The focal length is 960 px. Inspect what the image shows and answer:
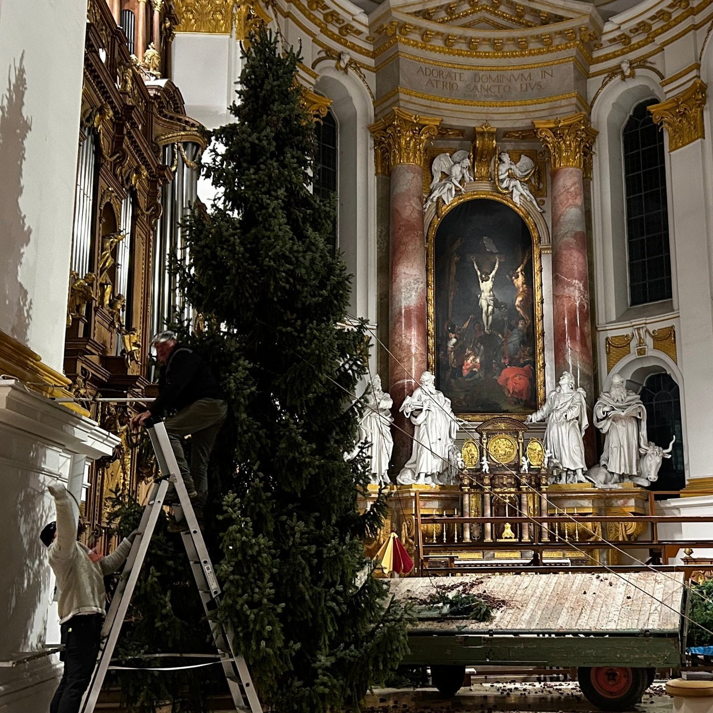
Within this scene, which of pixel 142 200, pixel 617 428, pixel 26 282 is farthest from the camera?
pixel 617 428

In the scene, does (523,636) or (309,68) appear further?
(309,68)

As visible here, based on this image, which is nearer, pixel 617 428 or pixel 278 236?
pixel 278 236

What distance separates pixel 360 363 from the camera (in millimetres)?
5555

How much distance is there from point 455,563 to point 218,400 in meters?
10.8

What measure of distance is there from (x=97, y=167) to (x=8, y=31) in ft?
18.5

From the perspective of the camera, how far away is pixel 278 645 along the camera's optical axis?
4521 mm

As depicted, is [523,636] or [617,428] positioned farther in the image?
[617,428]

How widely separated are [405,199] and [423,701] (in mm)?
13932

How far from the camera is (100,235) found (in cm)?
996

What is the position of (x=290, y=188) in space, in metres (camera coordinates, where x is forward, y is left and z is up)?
(5.55, 0.38, 0.97)

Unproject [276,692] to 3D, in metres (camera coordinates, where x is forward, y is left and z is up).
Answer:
(4.81, 0.40, -1.68)

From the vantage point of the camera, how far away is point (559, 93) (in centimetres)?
2115

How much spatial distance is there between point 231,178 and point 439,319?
51.7 ft

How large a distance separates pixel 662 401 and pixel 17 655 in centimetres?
1741

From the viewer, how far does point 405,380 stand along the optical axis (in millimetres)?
19317

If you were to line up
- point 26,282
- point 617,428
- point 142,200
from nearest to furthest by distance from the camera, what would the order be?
point 26,282
point 142,200
point 617,428

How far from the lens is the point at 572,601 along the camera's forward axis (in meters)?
7.76

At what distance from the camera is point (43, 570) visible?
468 centimetres

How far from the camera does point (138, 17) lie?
12934 millimetres

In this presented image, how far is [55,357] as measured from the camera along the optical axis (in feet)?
17.0

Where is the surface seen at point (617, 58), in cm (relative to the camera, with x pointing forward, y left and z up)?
(2139, -578, 661)

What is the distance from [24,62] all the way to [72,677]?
2.97 meters
